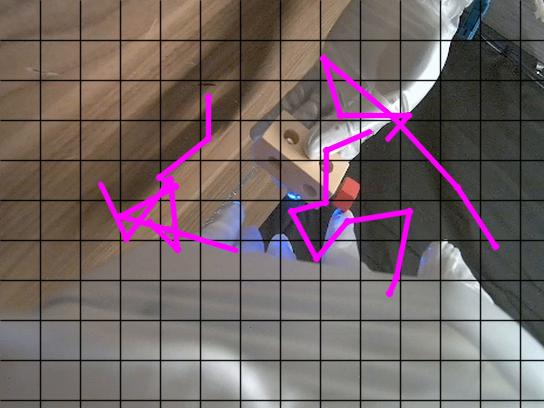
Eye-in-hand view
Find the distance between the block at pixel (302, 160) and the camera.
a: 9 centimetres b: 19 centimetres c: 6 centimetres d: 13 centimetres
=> b: 19 centimetres
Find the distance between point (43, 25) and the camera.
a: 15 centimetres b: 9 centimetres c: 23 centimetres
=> a: 15 centimetres
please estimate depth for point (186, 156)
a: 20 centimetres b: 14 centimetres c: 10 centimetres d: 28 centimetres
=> d: 28 centimetres
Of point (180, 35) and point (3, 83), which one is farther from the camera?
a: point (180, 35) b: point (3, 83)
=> a: point (180, 35)
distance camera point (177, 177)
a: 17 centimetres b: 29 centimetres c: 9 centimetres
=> b: 29 centimetres
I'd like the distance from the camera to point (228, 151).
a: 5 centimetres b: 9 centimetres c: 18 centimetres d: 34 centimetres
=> d: 34 centimetres
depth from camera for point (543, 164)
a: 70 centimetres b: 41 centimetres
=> a: 70 centimetres
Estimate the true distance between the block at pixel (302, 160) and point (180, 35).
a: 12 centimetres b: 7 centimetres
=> a: 12 centimetres
